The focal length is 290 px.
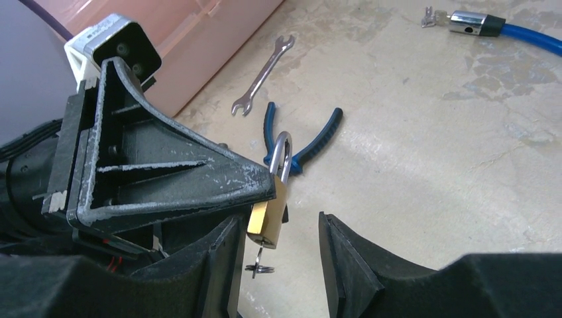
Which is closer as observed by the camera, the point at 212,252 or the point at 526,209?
the point at 212,252

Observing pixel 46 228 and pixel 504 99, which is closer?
pixel 46 228

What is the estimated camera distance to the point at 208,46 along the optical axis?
481 mm

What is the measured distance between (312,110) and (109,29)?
0.28 metres

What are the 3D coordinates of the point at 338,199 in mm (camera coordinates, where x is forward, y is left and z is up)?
(356, -65, -45)

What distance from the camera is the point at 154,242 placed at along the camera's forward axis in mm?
167

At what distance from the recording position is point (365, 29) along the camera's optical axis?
0.45m

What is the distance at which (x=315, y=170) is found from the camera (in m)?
0.38

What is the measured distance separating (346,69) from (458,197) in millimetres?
238

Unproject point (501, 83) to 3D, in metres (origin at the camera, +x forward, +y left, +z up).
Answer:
(0.341, -0.258, 0.095)

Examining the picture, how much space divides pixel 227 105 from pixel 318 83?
16.0cm

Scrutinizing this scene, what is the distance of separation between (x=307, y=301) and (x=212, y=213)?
0.21 meters

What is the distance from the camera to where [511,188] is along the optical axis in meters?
0.29

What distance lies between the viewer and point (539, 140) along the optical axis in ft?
0.99

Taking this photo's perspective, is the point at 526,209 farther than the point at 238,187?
Yes

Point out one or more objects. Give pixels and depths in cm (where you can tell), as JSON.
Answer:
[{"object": "silver wrench", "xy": [264, 75], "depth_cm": 48.7}, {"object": "small ring", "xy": [256, 268]}]

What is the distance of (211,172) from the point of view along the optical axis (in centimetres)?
13.9

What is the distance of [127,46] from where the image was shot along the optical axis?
199mm
